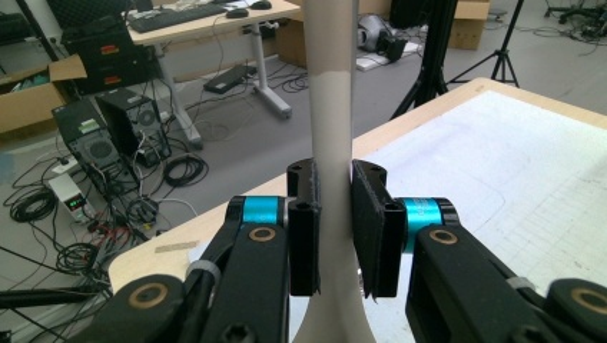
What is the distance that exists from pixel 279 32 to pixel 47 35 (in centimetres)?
164.4

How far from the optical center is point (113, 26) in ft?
7.18

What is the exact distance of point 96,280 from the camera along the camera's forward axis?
3.557 feet

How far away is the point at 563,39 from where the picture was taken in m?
2.77

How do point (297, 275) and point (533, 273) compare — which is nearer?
point (297, 275)

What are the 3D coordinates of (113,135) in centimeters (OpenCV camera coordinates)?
(-90.7, -17.5, 147.4)

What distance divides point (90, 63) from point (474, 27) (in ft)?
9.75

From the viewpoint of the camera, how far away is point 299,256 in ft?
0.26

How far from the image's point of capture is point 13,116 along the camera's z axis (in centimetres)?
182.1

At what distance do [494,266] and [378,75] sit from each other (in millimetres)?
2453

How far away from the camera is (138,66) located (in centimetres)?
232.0

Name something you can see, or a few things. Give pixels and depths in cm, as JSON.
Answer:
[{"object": "pale stick-like handle", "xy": [329, 129], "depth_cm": 9.5}]

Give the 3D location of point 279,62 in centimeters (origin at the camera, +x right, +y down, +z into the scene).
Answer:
(-20.3, -92.8, 263.0)

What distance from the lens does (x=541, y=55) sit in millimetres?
2547

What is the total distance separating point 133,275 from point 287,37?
2367 millimetres

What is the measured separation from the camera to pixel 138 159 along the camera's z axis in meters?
1.53

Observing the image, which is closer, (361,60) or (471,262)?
(471,262)

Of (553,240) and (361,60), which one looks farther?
(361,60)
